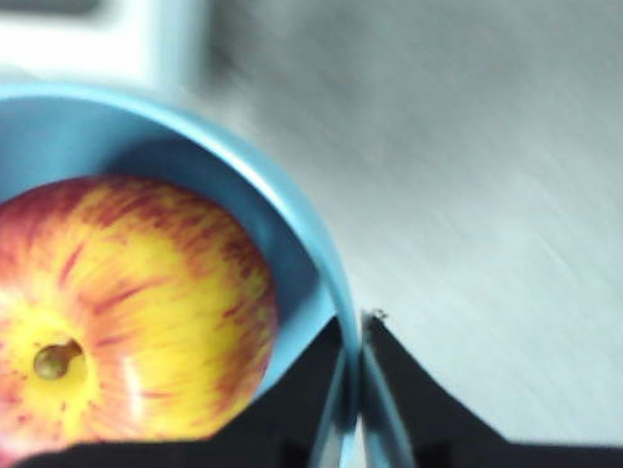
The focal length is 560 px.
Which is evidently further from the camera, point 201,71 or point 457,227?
point 201,71

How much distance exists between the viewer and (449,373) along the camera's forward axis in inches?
10.03

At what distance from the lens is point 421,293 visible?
0.829 ft

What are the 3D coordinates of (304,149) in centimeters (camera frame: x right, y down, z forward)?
(-0.3, -3.9, 25.7)

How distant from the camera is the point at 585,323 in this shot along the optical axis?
0.771 feet

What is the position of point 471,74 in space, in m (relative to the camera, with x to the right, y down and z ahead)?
(0.067, -0.067, 0.233)

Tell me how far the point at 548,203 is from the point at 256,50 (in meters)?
0.144

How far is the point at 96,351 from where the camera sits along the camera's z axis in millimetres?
130

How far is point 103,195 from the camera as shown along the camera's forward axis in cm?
14.0

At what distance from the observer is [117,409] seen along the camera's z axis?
0.422 feet

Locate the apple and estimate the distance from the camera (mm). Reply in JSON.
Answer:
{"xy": [102, 306], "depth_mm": 129}

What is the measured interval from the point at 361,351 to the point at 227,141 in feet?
0.167

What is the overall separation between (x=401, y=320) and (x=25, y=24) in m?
0.202

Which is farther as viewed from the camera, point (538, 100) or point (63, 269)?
point (538, 100)

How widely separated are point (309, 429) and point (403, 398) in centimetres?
1.7

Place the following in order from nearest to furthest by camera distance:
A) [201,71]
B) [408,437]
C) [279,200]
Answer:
1. [408,437]
2. [279,200]
3. [201,71]

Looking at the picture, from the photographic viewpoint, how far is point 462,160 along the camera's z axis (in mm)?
239

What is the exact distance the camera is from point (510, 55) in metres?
0.227
